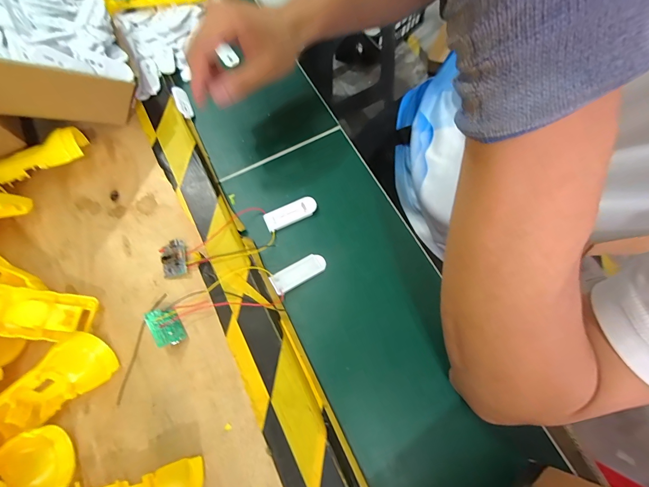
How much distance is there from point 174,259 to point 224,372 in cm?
11.9

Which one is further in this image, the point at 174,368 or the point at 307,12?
the point at 307,12

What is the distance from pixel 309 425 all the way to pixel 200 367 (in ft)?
0.361

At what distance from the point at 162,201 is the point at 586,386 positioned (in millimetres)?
383

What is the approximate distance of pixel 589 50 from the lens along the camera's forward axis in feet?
0.297

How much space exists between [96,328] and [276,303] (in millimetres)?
169

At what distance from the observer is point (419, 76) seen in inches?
54.41

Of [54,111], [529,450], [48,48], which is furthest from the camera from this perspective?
[54,111]

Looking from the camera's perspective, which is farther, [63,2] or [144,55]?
[144,55]

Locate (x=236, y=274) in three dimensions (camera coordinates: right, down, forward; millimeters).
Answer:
(-86, 31, 314)

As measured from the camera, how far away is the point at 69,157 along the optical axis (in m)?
0.337

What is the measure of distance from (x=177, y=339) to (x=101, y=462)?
11.0cm

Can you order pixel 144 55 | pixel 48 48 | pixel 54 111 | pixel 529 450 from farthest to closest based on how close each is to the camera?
pixel 144 55 > pixel 54 111 > pixel 48 48 > pixel 529 450

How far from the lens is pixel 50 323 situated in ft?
0.952

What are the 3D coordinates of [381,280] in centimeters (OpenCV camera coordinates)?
(5.9, 3.8, 33.3)

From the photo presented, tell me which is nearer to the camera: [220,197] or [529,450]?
[529,450]

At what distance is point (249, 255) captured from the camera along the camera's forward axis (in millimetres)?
323

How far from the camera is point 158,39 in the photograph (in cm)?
42.1

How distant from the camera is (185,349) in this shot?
0.296 m

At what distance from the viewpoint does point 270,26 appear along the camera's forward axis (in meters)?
0.306

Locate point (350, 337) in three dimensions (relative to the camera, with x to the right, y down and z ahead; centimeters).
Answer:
(2.5, 9.4, 31.9)

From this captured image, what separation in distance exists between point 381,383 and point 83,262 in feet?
1.049

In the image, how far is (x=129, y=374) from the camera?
0.955 feet
